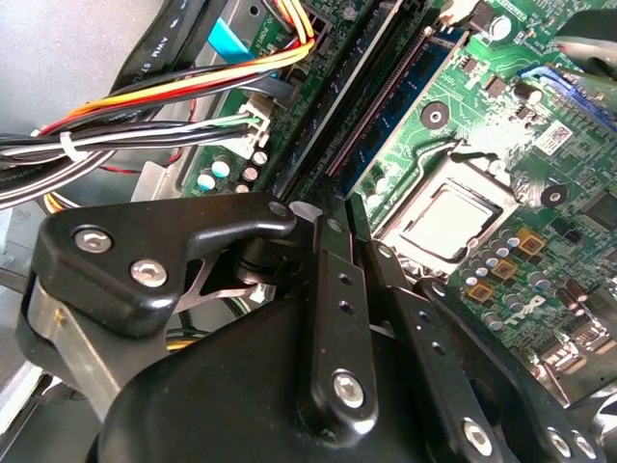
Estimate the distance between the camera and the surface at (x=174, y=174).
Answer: 188 mm
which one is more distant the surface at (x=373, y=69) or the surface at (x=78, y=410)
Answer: The surface at (x=78, y=410)
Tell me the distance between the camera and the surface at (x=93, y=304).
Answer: 69 mm
